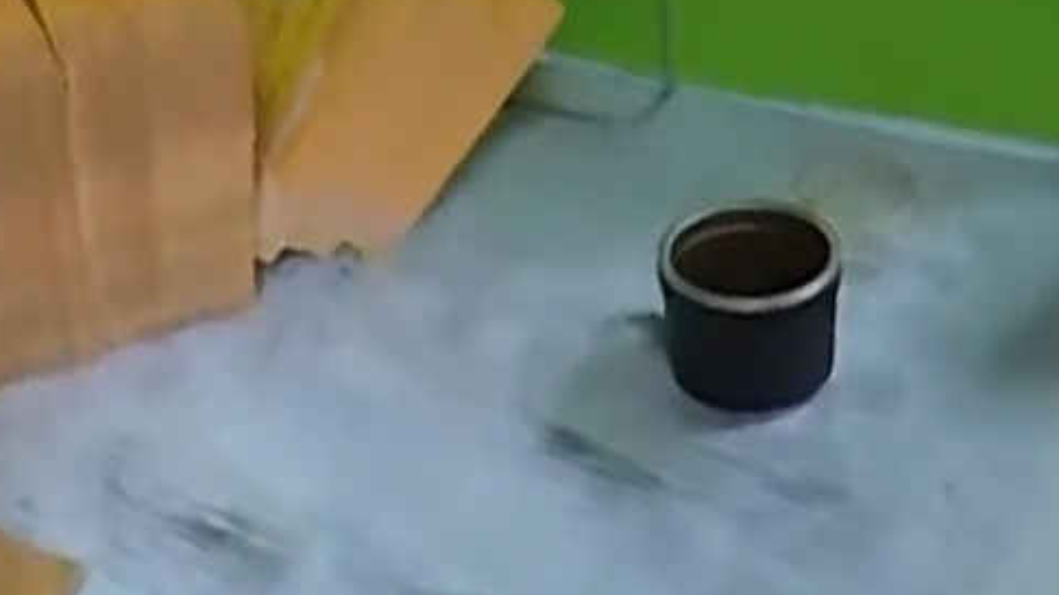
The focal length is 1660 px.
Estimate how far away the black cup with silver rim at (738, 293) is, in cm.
62.7
